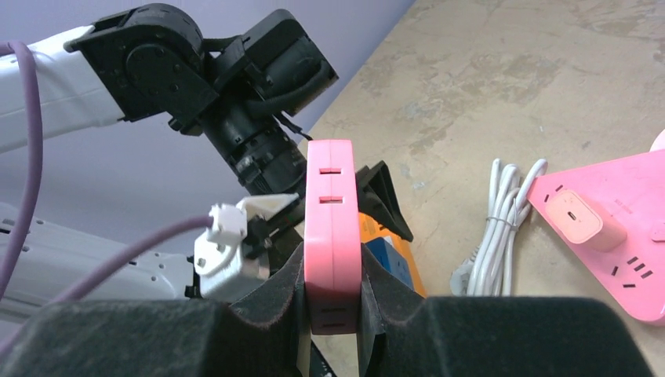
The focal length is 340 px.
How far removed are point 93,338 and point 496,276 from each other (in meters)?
0.340

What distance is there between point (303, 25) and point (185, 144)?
0.318 metres

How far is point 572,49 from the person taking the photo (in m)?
0.431

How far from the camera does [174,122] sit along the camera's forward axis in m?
0.264

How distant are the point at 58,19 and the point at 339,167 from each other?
0.582 meters

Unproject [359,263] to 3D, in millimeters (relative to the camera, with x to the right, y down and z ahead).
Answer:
(6, 20, 96)

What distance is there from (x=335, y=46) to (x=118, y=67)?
0.547m

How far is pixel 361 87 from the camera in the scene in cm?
67.9

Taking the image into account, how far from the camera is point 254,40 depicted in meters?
0.246

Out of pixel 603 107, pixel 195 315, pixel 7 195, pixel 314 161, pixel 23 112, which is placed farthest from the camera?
pixel 7 195

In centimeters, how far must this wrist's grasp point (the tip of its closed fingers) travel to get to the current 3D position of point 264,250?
7.8

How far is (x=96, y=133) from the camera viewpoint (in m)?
0.545

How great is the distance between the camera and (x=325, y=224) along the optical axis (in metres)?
0.101

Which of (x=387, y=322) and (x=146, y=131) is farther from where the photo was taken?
(x=146, y=131)

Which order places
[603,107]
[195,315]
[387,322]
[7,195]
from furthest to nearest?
[7,195], [603,107], [387,322], [195,315]

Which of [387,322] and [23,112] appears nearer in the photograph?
[387,322]

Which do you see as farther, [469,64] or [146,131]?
[146,131]

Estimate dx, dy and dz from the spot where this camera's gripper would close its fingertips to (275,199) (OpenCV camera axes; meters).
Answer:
(-0.042, -0.022, 0.090)

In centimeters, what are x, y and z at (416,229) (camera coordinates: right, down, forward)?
(9.8, 4.6, 43.2)

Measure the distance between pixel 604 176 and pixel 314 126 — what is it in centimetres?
51.4

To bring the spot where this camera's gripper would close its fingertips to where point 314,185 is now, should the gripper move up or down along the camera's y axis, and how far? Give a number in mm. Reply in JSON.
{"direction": "up", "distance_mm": 28}

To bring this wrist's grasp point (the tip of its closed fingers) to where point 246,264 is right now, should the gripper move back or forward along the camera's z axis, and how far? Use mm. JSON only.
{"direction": "forward", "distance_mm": 52}

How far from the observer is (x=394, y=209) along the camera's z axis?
318 mm

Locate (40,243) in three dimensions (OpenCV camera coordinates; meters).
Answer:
(-0.268, 0.045, 0.302)

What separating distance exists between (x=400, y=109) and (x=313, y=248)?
513mm

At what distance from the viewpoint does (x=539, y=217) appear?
34.9cm

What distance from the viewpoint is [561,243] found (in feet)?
1.066
